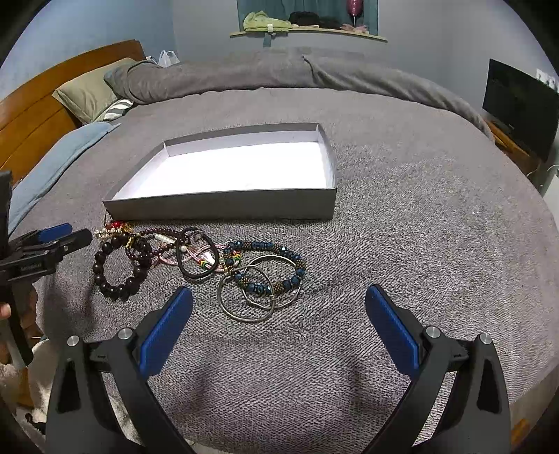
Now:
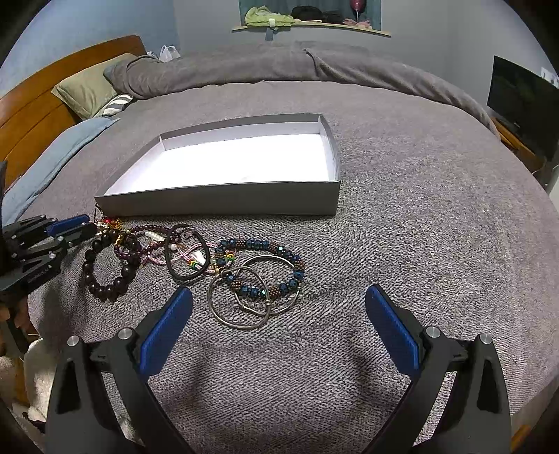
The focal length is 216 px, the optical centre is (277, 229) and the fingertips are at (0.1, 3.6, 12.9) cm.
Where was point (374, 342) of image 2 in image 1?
[368, 333]
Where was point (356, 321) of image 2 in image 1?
[352, 314]
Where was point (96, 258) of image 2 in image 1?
[107, 260]
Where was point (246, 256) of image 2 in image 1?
[251, 256]
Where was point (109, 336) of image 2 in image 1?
[113, 335]
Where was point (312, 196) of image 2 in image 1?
[310, 202]
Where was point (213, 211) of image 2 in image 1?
[220, 215]
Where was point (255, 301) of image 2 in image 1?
[261, 296]
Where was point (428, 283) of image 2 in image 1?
[418, 280]
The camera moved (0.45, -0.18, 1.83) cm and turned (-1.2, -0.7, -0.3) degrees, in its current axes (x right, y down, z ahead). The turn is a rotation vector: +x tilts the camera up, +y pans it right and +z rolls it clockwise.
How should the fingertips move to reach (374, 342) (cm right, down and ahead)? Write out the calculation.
Match in image 1: (368, 333)
Lens distortion: too large to triangulate
Depth: about 12.5 cm
Right of the camera: about 6.8 cm
Down from the camera: about 8.0 cm
From the fingertips = (right, down, depth) - fingertips = (6.8, 8.0, 12.5) - (0.1, 3.6, 12.9) = (6.7, 4.4, -0.4) cm
Between the fingers? no
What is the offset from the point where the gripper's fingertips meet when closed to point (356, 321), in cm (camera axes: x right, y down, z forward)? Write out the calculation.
Match in image 1: (352, 314)
Lens distortion: too large to triangulate
Depth: about 13.5 cm
Right of the camera: about 5.6 cm
Down from the camera: about 6.5 cm
From the fingertips = (right, down, depth) - fingertips = (5.6, 6.5, 13.5) - (0.1, 3.6, 12.9) = (5.5, 2.9, 0.6) cm
Between the fingers? no
